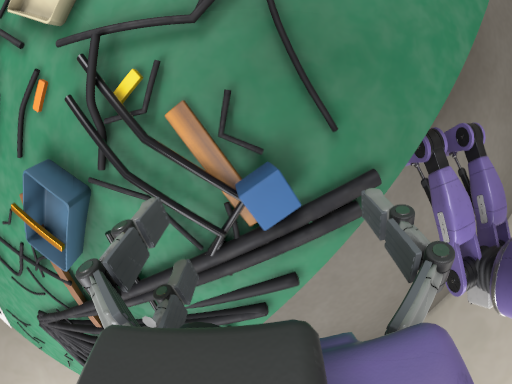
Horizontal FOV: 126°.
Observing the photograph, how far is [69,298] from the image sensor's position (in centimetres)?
41.9

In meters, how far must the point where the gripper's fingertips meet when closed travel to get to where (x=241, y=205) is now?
0.132

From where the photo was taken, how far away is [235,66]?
23.4cm

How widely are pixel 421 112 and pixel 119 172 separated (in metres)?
0.407

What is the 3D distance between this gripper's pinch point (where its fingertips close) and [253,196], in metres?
0.087

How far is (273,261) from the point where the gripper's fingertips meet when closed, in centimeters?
20.9

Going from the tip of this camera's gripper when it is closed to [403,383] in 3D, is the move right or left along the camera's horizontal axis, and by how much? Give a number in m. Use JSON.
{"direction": "right", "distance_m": 0.016}

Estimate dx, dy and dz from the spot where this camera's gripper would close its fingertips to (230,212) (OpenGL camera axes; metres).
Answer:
(-0.040, -0.004, -0.141)

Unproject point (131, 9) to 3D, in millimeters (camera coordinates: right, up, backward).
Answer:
(-155, 227, -196)

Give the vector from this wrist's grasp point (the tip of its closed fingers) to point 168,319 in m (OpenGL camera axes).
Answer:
(-0.060, -0.054, 0.035)

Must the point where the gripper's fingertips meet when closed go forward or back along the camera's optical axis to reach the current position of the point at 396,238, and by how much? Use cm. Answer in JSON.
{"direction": "back", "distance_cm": 5.5}

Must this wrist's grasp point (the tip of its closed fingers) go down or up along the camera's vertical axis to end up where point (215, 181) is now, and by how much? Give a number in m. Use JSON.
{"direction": "up", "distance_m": 0.034}

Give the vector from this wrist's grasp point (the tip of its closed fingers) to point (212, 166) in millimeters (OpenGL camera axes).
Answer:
(-60, 52, -122)

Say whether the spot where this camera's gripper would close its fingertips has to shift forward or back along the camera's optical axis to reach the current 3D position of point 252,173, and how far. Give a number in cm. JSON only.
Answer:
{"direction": "forward", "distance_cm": 12.1}

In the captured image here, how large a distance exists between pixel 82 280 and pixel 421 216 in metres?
1.562

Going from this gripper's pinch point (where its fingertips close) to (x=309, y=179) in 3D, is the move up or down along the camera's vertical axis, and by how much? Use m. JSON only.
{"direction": "up", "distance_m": 0.037}

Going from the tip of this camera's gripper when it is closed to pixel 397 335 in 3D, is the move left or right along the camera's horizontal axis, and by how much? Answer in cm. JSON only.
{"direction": "right", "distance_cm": 2.0}

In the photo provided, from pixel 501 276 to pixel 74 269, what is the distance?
97.2 centimetres

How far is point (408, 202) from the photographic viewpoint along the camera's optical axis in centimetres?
114.1

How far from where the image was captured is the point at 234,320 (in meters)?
0.373
